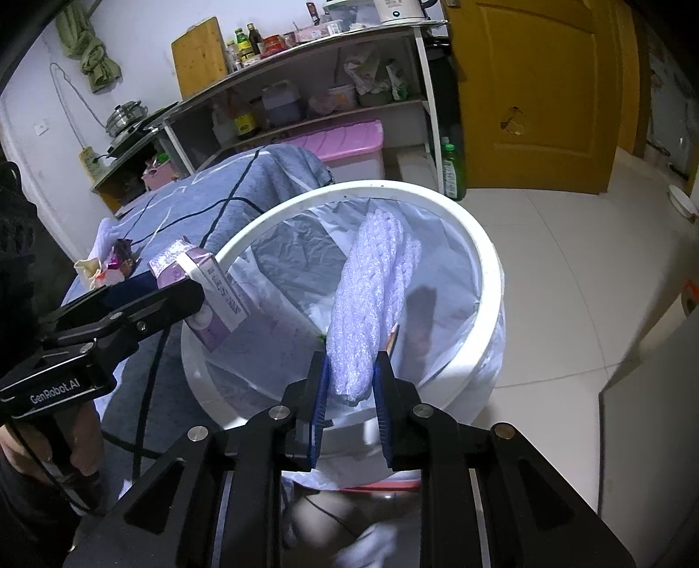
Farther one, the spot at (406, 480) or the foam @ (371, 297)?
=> the spot at (406, 480)
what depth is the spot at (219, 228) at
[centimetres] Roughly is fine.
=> about 28cm
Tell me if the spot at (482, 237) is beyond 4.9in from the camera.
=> yes
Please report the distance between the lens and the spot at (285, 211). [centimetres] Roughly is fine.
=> about 26cm
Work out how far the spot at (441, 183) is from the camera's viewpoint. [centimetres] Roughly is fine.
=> about 92cm
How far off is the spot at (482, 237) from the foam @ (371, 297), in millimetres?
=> about 96mm
